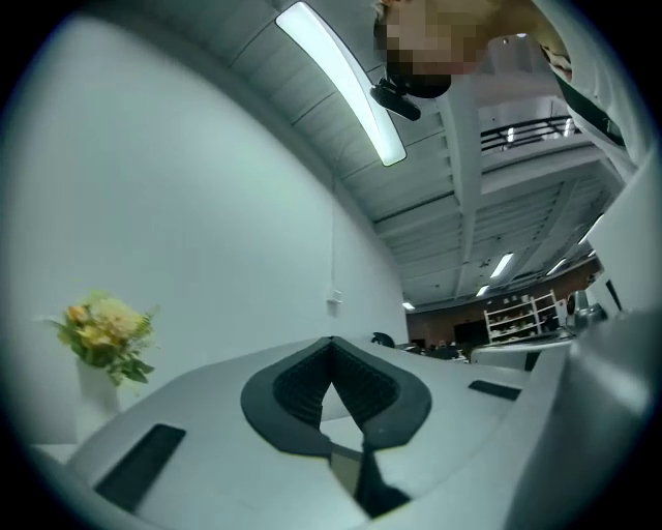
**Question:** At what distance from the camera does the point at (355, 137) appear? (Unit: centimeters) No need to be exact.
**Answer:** 115

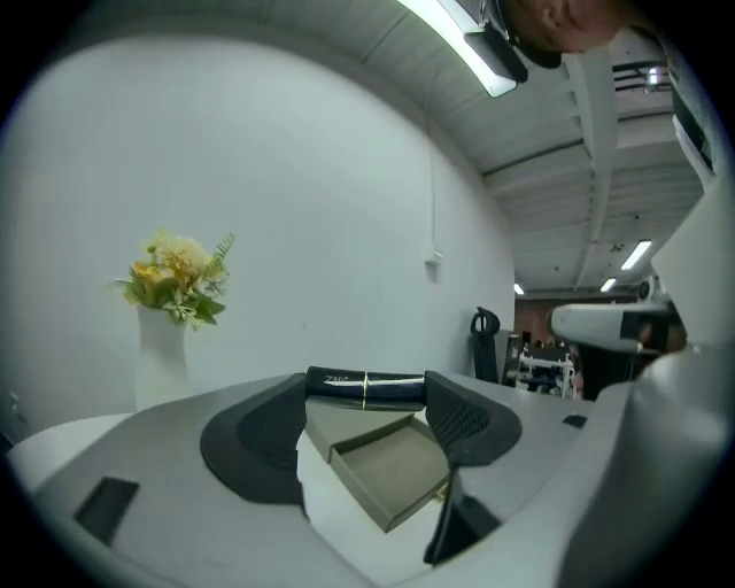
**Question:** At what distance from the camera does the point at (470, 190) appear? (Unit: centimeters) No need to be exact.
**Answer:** 119

